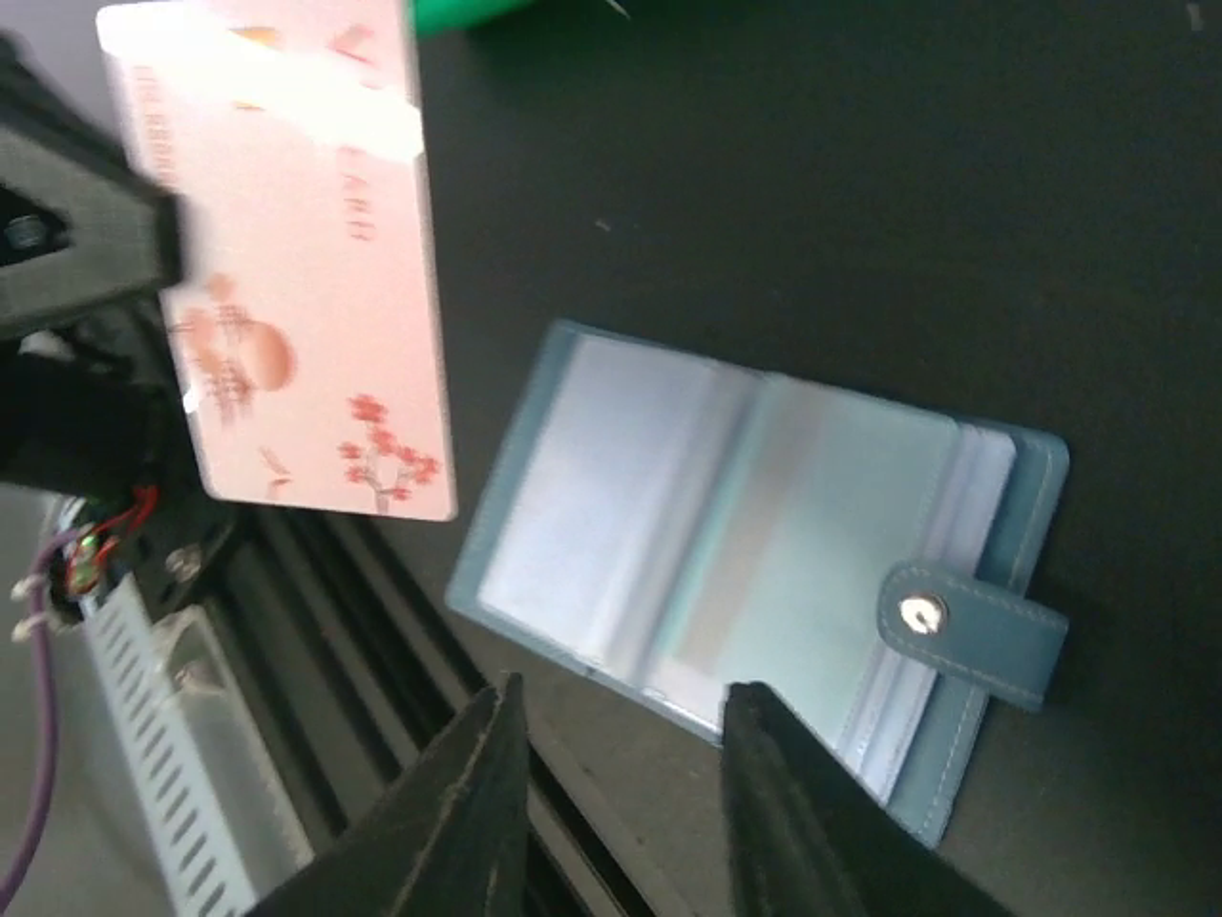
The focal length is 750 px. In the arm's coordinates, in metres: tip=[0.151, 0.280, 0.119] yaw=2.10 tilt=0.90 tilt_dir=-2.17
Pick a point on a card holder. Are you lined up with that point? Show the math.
Card holder: pixel (778, 507)
Spot straight below the gripper: (835, 719)
Error right in the image ~ -0.008 m
Error up in the image ~ 0.054 m
Image right, in the arm's axes = (cos(yaw), sin(yaw)) = (cos(2.10), sin(2.10)) = (-0.505, 0.863)
Image up, in the arm's axes = (-sin(yaw), cos(yaw)) = (-0.863, -0.505)
Move = error right * image right + error up * image up = -0.008 * (-0.505, 0.863) + 0.054 * (-0.863, -0.505) = (-0.043, -0.034) m
New position = tip + move = (0.151, 0.280) + (-0.043, -0.034) = (0.108, 0.246) m
Distance to move = sqrt((-0.043)**2 + (-0.034)**2) = 0.055 m
Lined up (within 0.02 m)? 0.055 >= 0.02, so no
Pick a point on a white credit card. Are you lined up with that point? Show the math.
White credit card: pixel (270, 109)
Spot straight below the gripper: (835, 719)
Error right in the image ~ -0.042 m
Error up in the image ~ 0.088 m
Image right, in the arm's axes = (cos(yaw), sin(yaw)) = (cos(2.10), sin(2.10)) = (-0.505, 0.863)
Image up, in the arm's axes = (-sin(yaw), cos(yaw)) = (-0.863, -0.505)
Move = error right * image right + error up * image up = -0.042 * (-0.505, 0.863) + 0.088 * (-0.863, -0.505) = (-0.055, -0.081) m
New position = tip + move = (0.151, 0.280) + (-0.055, -0.081) = (0.096, 0.199) m
Distance to move = sqrt((-0.055)**2 + (-0.081)**2) = 0.098 m
Lined up (within 0.02 m)? 0.098 >= 0.02, so no
